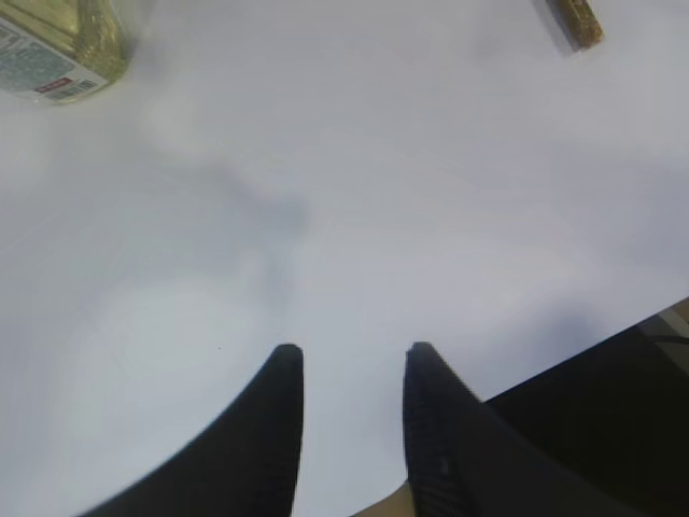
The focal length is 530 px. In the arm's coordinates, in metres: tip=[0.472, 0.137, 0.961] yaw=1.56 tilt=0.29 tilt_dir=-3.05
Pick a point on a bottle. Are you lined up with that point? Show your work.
Bottle: at (62, 51)
Where the gripper would land: (360, 267)
Error right in the image ≈ -0.140 m
Error up in the image ≈ 0.108 m
Image right, in the arm's axes = (cos(yaw), sin(yaw)) = (cos(1.56), sin(1.56)) = (0.011, 1.000)
Image up, in the arm's axes = (-sin(yaw), cos(yaw)) = (-1.000, 0.011)
Move = error right * image right + error up * image up = -0.140 * (0.011, 1.000) + 0.108 * (-1.000, 0.011) = (-0.110, -0.139) m
Target = tip + move = (0.472, 0.137) + (-0.110, -0.139) = (0.362, -0.002) m
Length of the move = sqrt((-0.110)^2 + (-0.139)^2) = 0.177 m
Lined up (within 0.02 m)? 0.177 >= 0.02, so no
